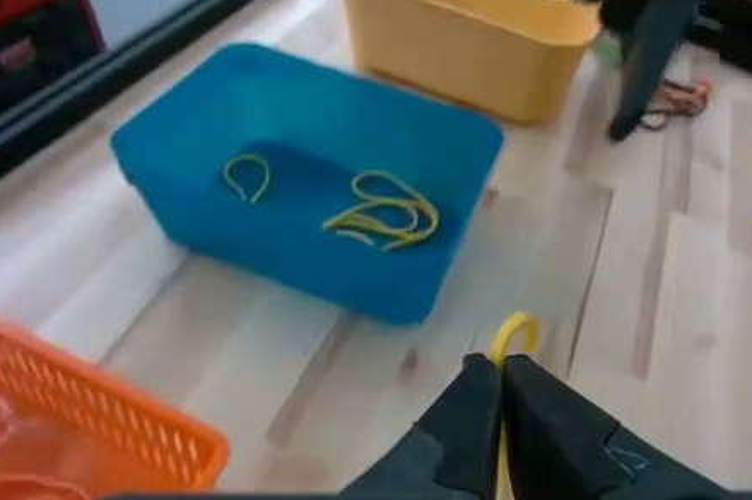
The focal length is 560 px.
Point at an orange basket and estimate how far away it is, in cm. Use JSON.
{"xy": [14, 413], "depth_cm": 24.8}
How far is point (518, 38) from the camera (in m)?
0.379
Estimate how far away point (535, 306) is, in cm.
33.5
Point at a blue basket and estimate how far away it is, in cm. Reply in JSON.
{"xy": [334, 125], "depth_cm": 36.5}
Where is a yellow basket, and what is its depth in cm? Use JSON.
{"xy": [458, 31], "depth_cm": 39.5}
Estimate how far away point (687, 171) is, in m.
0.440
